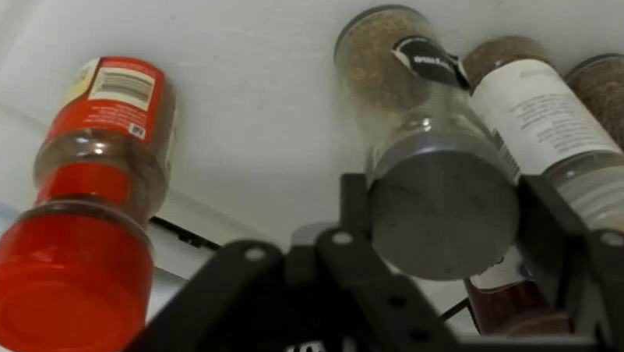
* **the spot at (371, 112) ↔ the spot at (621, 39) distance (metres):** 0.139
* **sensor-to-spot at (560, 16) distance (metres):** 0.234
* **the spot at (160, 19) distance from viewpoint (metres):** 0.221
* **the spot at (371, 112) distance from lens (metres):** 0.182
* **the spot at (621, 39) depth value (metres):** 0.245
